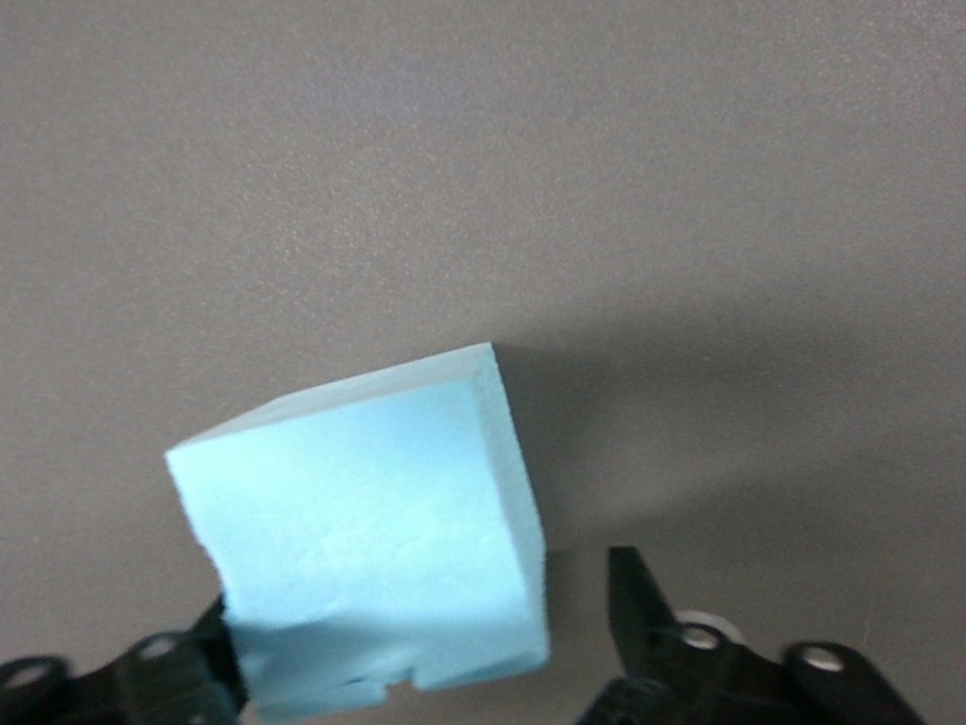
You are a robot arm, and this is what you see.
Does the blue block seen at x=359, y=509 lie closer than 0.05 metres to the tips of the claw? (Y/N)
N
